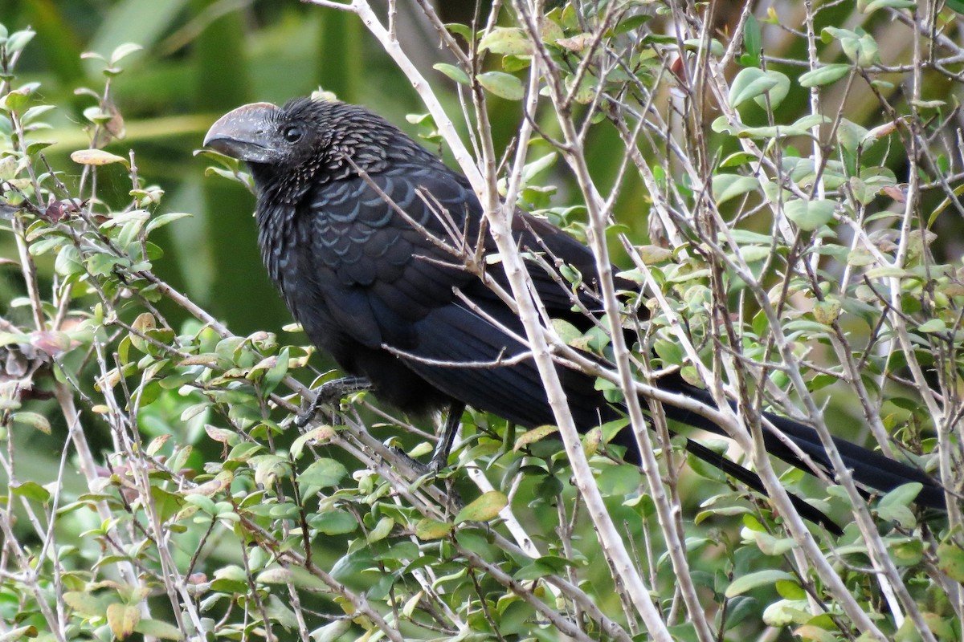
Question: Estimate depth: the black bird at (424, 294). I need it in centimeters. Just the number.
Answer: 60

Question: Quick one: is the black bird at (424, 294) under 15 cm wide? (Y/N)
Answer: Y

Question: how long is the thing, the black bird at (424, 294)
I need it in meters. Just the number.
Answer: 0.32

